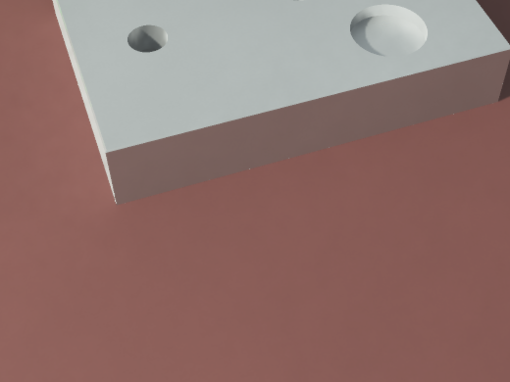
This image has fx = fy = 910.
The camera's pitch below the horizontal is 52°.
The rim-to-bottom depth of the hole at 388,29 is 0.005 meters.
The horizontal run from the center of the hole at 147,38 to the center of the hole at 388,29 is 0.077 meters.
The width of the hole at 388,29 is 0.025 meters.
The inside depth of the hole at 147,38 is 0.010 meters.
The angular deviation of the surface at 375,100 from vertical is 0°.
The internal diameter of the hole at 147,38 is 0.013 meters.
